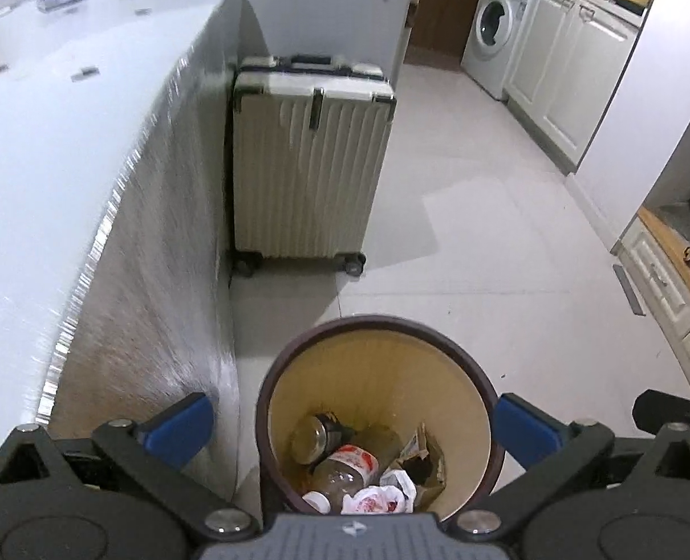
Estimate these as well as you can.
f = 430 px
- Distance from camera to the point at (x=474, y=390): does it exceed 60 centimetres?
- no
- Compute the depth of the point at (x=104, y=178) in camera coordinates. [cm] Answer in a sentence.
- From where the picture was taken, the point at (x=104, y=178) is about 19.8 centimetres away.
- Give the depth of the point at (x=273, y=233) relative to the camera. [cm] Answer in a sentence.
- The point at (x=273, y=233) is at a depth of 107.8 centimetres.
- Farther one, the point at (x=199, y=142) or the point at (x=433, y=299)? Answer in a sentence.
- Depth comparison of the point at (x=199, y=142) and the point at (x=433, y=299): the farther is the point at (x=433, y=299).
- Work out how far the point at (x=256, y=301) is from the camera's viewpoint. [cm] Answer in a sentence.
- In this image, the depth of the point at (x=256, y=301) is roughly 110.7 centimetres.
- Give me the depth of the point at (x=4, y=275). [cm] Answer in a sentence.
- From the viewpoint of this photo, the point at (x=4, y=275) is 14.6 centimetres away.
- Checking: how far is the point at (x=199, y=142) from the point at (x=273, y=233) in cm? Answer in a sentence.
- The actual distance between the point at (x=199, y=142) and the point at (x=273, y=233) is close to 64.0 centimetres.
- Now find how far the point at (x=256, y=301) is from the point at (x=474, y=390). [cm] Answer in a sentence.
- A straight line from the point at (x=474, y=390) to the point at (x=256, y=301) would be 76.7 centimetres long.
